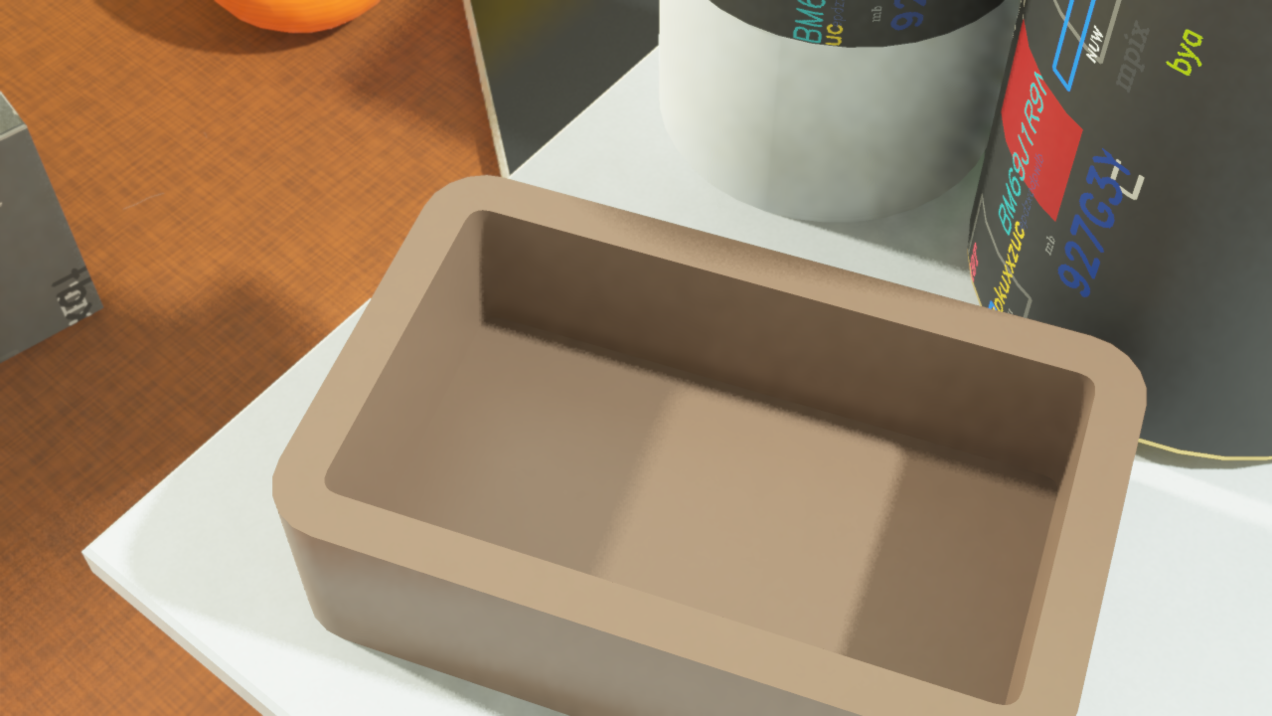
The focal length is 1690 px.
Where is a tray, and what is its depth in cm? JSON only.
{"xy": [705, 475], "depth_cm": 25.2}
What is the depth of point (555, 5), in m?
0.567
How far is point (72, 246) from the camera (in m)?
0.479
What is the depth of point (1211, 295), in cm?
22.4
